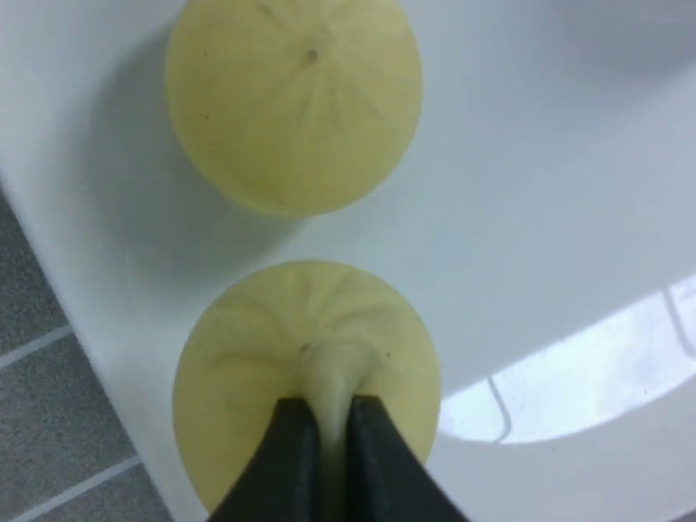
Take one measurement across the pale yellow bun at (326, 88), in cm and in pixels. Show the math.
Real size ≈ 5.0 cm
Edge pixels: (164, 88), (422, 88)
Size in the image = 422 - 164 = 258 px
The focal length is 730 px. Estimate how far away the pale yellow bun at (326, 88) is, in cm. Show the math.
Depth = focal length · real size / size in the image = 730 · 5.0 / 258 = 14.1 cm
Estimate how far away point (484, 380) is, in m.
0.191
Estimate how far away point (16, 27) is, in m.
0.157
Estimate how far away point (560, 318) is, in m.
0.193
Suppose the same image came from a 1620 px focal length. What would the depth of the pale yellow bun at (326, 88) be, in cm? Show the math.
Depth = focal length · real size / size in the image = 1620 · 5.0 / 258 = 31.4 cm
